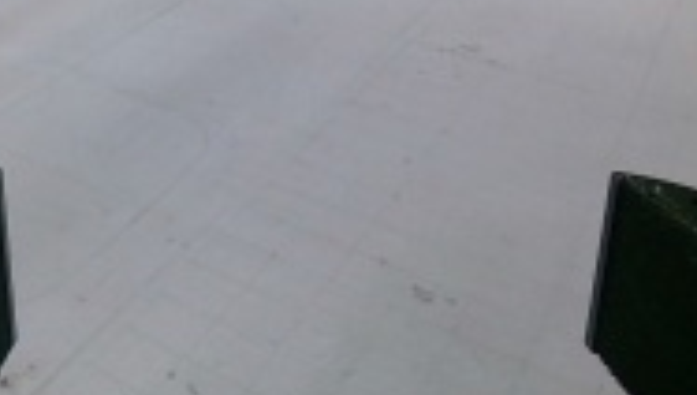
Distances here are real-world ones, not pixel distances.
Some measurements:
How far from the point at column 318, row 303 is the point at column 341, row 42? 20.1 cm
What depth does the camera see the point at column 382, row 326 at? 28.7 cm
Which has more distance from the camera: the point at column 657, row 50 or the point at column 68, row 50? the point at column 657, row 50
Camera distance of the point at column 240, row 136? 36.9 cm
closer to camera: the point at column 318, row 303 or the point at column 508, row 95? the point at column 318, row 303
